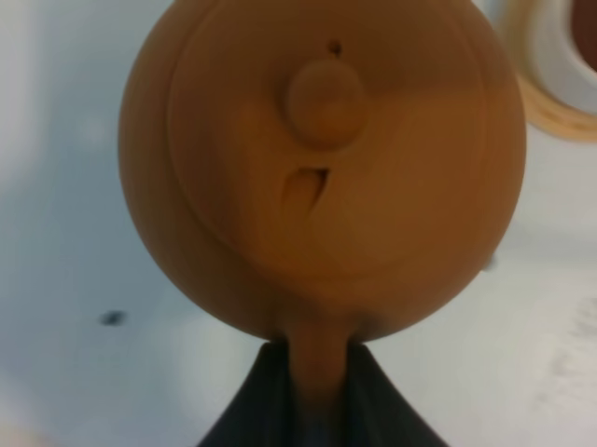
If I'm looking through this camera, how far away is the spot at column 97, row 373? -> Approximately 260mm.
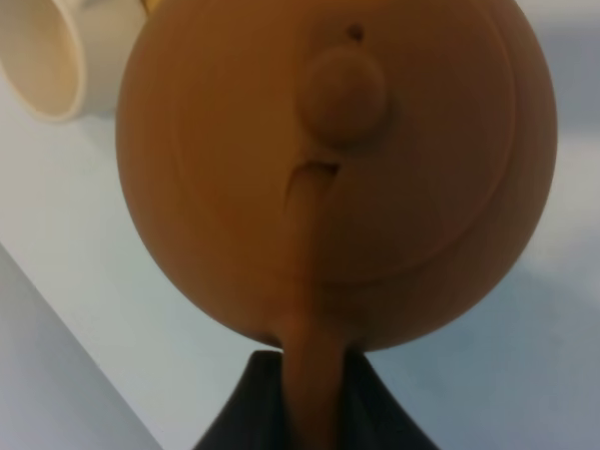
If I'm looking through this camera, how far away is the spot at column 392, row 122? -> Approximately 96mm.
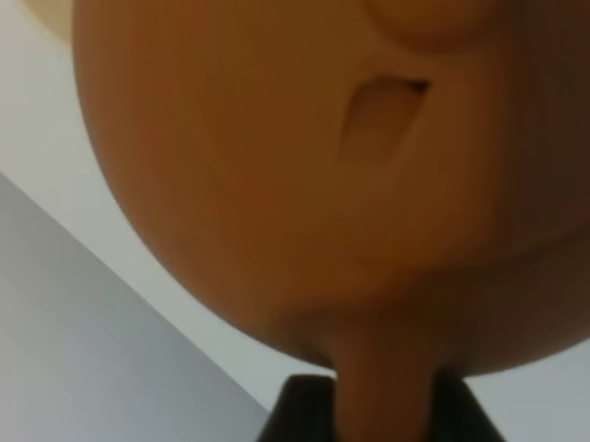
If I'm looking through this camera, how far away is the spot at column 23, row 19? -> Approximately 345mm.
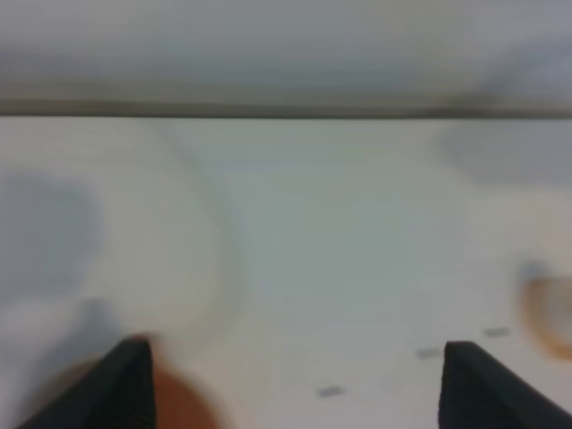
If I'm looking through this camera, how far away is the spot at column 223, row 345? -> Approximately 349mm.
